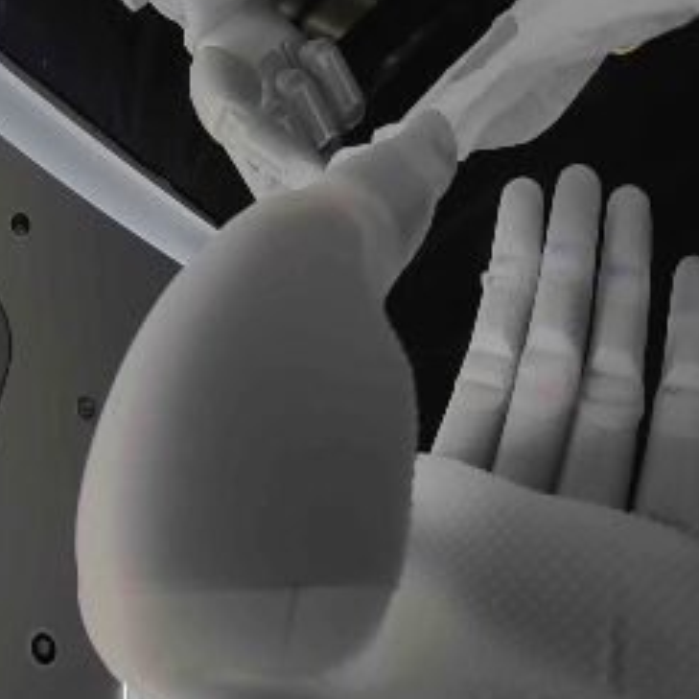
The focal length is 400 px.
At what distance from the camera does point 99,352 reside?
111.9 centimetres

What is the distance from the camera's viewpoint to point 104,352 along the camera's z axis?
113.3cm

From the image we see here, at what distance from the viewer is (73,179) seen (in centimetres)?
115.0

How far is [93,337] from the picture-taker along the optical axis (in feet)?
3.657

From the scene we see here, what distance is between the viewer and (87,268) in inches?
44.89

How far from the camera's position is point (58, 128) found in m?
1.131

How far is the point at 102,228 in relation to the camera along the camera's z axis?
1.200 m

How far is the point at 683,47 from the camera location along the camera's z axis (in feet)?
0.713

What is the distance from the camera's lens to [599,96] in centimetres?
29.8
